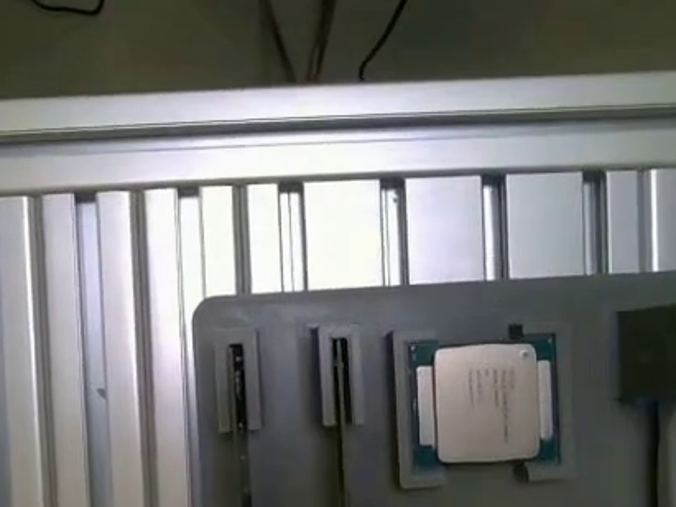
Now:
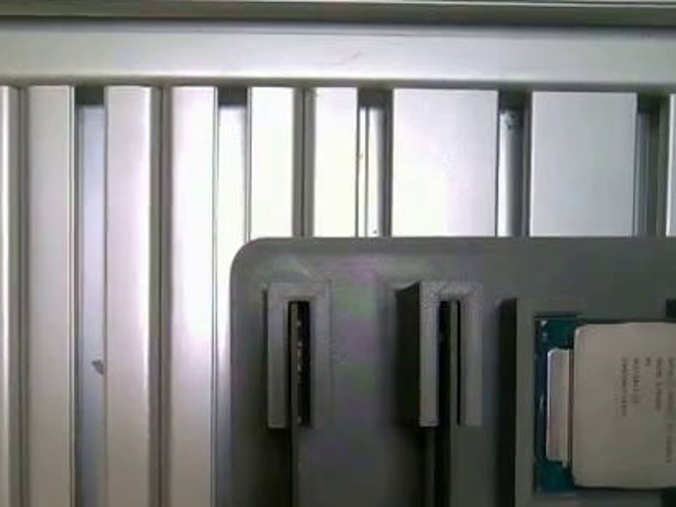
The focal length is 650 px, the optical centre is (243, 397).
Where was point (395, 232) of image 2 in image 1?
[310, 286]
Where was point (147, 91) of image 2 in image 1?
[126, 194]
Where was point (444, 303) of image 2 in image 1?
[335, 340]
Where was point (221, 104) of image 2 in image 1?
[180, 200]
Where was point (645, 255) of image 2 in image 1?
[482, 295]
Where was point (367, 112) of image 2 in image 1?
[286, 199]
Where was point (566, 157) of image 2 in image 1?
[432, 224]
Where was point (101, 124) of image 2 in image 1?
[94, 219]
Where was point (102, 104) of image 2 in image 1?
[95, 205]
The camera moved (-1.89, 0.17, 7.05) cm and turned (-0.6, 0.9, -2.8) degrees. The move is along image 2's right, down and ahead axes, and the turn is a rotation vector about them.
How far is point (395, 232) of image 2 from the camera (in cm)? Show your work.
In image 1: (310, 286)
Lens distortion: small
With the camera's turn undone = (310, 286) rotated by (0.6, -0.9, 2.8) degrees = (305, 282)
Disparity in x = 305 - 395 = -90 px
Pixels from centre = 305 - 243 = 62 px
Depth = (focal length * move right - pixels from centre * move ahead) / disparity = (650 * (-1.89) - 62 * 7.05) / (-90) = (-1228.5 - 437.1) / (-90) = -1665.6 / (-90) = 18.5 cm
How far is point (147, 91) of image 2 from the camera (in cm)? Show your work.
In image 1: (126, 194)
Lens distortion: small
With the camera's turn undone = (126, 194) rotated by (0.6, -0.9, 2.8) degrees = (125, 180)
Disparity in y = 180 - 91 = 89 px
Pixels from centre = 180 - 397 = -217 px
Depth = (focal length * move down - pixels from centre * move ahead) / disparity = (650 * 0.17 - (-217) * 7.05) / 89 = (110.5 - (-1529.85)) / 89 = 1640.35 / 89 = 18.4 cm
